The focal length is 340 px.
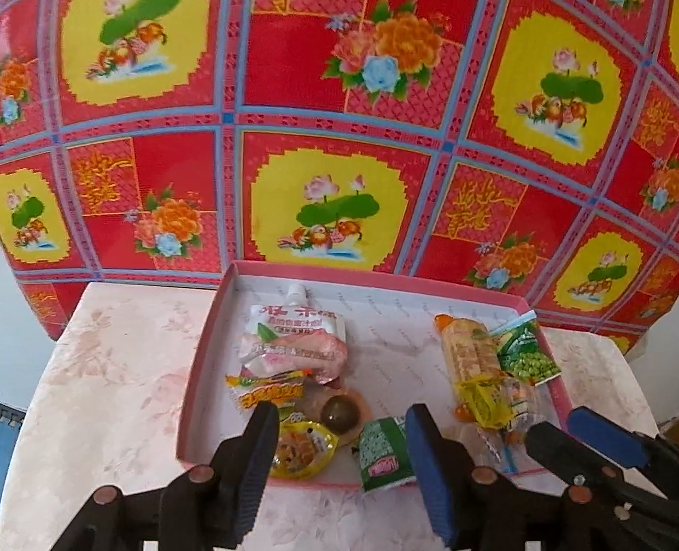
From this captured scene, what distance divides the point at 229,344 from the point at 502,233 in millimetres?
240

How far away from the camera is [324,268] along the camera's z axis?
28.1 centimetres

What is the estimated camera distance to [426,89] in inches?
7.38

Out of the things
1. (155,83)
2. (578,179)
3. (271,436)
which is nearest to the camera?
(271,436)

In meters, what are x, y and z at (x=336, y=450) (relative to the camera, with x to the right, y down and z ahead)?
(-0.002, 0.111, 0.193)

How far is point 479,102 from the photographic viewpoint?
0.624 ft

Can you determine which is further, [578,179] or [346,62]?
[578,179]

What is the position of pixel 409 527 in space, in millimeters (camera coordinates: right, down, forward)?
(44, 152, 158)

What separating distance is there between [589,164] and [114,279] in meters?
0.441

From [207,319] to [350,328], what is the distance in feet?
0.380

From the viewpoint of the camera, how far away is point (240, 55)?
168mm

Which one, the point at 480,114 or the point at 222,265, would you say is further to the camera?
the point at 222,265

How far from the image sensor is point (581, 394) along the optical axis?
0.838 ft

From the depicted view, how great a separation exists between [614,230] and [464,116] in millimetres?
199

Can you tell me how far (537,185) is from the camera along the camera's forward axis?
0.746ft

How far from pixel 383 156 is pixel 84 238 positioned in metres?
0.265

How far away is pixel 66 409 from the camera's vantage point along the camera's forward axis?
0.557 ft

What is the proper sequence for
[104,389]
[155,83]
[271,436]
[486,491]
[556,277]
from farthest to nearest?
1. [556,277]
2. [104,389]
3. [155,83]
4. [271,436]
5. [486,491]

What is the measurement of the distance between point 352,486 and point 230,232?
0.664 ft

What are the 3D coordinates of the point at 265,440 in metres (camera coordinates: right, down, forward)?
(-0.023, 0.051, 0.094)

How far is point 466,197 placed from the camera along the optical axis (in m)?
0.239

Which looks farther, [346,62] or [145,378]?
[145,378]

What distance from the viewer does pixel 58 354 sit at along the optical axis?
0.201 meters
